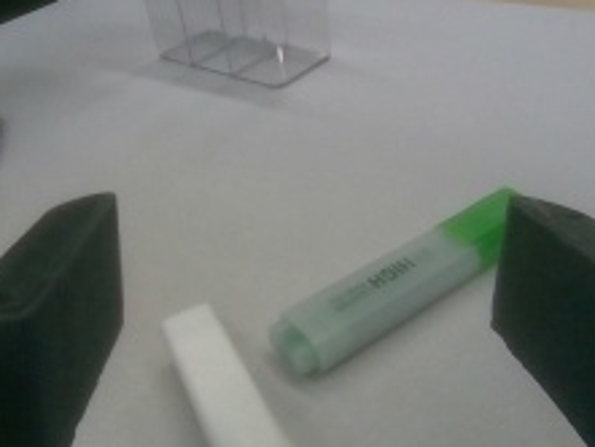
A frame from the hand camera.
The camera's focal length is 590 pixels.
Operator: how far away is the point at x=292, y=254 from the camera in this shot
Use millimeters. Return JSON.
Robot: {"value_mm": 251}
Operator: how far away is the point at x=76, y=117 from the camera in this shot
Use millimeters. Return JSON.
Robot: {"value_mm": 374}
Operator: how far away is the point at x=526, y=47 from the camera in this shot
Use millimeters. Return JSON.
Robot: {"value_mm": 384}
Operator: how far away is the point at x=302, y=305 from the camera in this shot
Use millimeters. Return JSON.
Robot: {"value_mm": 208}
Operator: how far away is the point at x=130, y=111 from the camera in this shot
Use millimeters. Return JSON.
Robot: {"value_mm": 371}
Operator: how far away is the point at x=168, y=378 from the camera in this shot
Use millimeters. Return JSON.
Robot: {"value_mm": 207}
